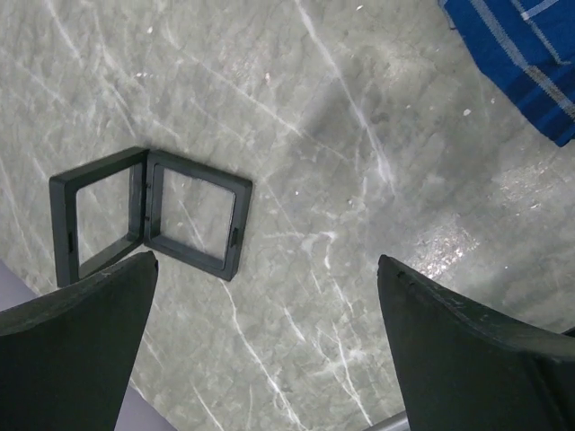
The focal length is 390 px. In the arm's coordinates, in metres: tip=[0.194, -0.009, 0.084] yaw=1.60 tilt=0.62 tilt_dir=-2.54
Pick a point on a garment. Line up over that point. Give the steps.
Garment: pixel (569, 54)
Spot straight below the gripper: (321, 201)
Gap right in the image ≈ 0.096 m
Gap up in the image ≈ 0.076 m
Image right, in the arm's axes = (cos(yaw), sin(yaw)) = (cos(1.60), sin(1.60)) = (-0.029, 1.000)
Image up, in the arm's axes = (-sin(yaw), cos(yaw)) = (-1.000, -0.029)
Move = gap right × image right + gap up × image up = 0.096 × (-0.029, 1.000) + 0.076 × (-1.000, -0.029) = (-0.079, 0.094) m
New position = tip + move = (0.194, -0.009) + (-0.079, 0.094) = (0.115, 0.085) m
Distance to move = √((-0.079)² + 0.094²) = 0.123 m
Lined up before the move (within 0.02 m)? 0.123 ≥ 0.02, so no
